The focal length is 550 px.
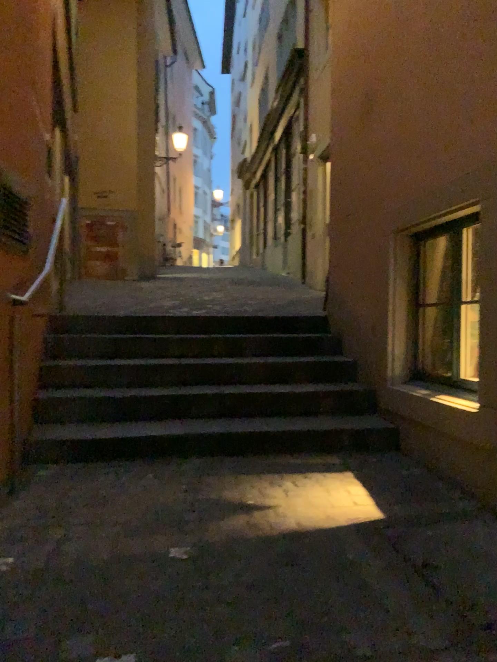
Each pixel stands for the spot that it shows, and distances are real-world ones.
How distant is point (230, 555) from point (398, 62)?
277cm

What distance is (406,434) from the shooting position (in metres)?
3.06

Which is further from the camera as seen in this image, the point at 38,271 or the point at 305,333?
the point at 305,333

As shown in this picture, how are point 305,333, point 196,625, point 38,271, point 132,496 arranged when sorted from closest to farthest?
point 196,625, point 132,496, point 38,271, point 305,333

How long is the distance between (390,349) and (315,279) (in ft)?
5.39

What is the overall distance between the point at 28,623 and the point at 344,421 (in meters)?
2.29

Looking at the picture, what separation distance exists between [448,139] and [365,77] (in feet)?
4.22

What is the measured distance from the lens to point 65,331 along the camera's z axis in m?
4.11

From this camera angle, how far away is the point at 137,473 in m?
2.76

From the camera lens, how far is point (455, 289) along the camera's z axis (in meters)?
2.82

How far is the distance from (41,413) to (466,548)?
236 cm

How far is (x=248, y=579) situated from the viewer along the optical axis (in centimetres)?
176

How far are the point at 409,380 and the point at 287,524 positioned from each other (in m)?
1.37

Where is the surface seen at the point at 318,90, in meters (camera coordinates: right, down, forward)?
(0.60, -1.99, 4.70)

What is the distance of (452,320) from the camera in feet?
9.34

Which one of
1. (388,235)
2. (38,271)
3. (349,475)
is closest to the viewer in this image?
(349,475)

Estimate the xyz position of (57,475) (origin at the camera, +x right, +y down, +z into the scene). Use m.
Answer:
(-0.93, 0.74, 2.69)

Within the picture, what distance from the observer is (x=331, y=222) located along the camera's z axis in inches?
170

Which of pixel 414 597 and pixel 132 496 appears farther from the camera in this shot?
pixel 132 496

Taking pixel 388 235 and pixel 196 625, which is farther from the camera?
pixel 388 235

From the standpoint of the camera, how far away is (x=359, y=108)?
12.3 ft

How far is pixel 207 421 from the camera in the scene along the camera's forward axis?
3.26 meters

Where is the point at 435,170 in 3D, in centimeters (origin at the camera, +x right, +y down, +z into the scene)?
(93, -76, 273)
